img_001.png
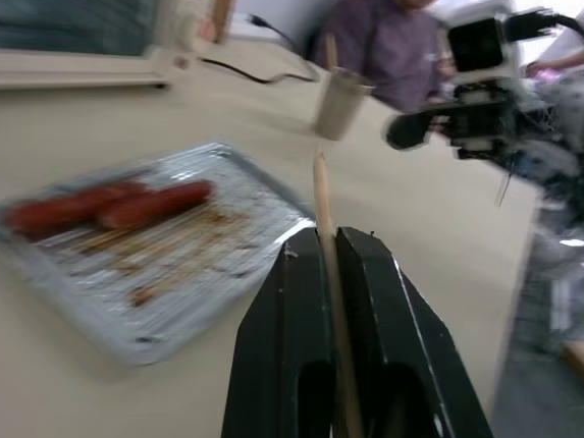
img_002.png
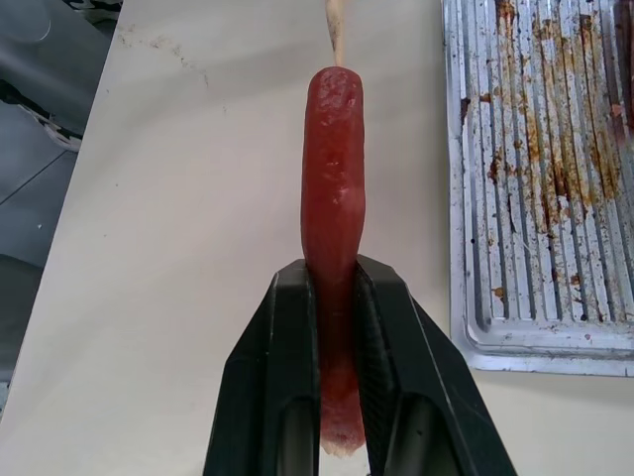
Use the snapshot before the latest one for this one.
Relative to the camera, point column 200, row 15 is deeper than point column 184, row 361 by 20.4 cm.
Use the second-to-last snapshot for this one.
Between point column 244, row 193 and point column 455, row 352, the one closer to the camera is point column 455, row 352.
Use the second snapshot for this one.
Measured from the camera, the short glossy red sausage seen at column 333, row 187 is 8.3 cm away.
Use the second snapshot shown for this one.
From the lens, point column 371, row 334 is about 6.7 cm away.
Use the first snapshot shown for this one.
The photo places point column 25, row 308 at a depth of 19.8 cm.
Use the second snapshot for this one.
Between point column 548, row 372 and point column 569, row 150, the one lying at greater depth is point column 569, row 150.
